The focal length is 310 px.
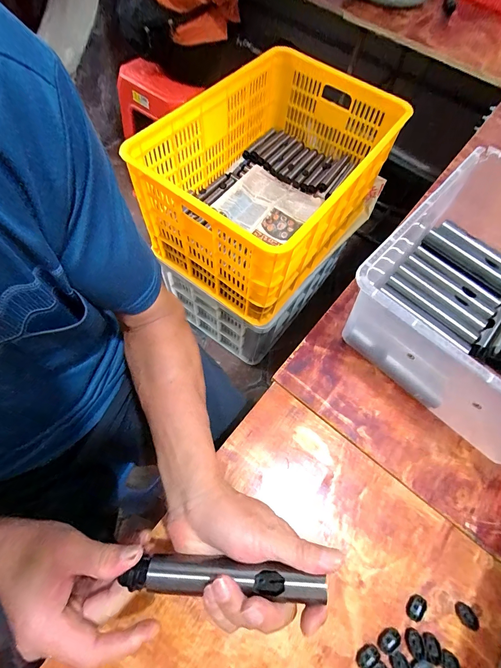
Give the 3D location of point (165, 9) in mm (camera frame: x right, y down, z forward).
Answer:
(-223, -846, 816)

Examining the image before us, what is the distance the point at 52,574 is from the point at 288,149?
43.68 inches

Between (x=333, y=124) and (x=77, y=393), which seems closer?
(x=77, y=393)

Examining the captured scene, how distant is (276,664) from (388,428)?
0.856 ft

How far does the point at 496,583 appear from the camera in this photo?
33.0 centimetres

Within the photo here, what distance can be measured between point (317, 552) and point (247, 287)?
0.556 meters

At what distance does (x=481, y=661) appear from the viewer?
0.302 m

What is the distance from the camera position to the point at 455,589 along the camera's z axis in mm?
325

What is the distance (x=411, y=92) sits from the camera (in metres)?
1.041

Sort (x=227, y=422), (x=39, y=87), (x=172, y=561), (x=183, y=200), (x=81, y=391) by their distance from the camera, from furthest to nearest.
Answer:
1. (x=183, y=200)
2. (x=227, y=422)
3. (x=81, y=391)
4. (x=172, y=561)
5. (x=39, y=87)

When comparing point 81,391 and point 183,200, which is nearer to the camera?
point 81,391

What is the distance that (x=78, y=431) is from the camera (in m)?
0.426

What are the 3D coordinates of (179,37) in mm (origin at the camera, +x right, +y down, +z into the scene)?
(-192, -796, 841)

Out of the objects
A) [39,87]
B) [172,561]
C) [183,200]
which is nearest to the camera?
[39,87]

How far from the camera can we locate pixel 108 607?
0.250 meters

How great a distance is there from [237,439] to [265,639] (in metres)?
0.183

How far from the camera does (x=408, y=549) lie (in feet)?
1.105

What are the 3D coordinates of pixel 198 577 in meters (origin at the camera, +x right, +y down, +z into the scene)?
(-0.041, 0.192, 0.247)

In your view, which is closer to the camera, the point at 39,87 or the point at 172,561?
the point at 39,87

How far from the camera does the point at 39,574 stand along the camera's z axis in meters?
0.236

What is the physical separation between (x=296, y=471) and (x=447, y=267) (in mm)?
368

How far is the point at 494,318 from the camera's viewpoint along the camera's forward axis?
0.435 meters

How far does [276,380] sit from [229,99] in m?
0.777
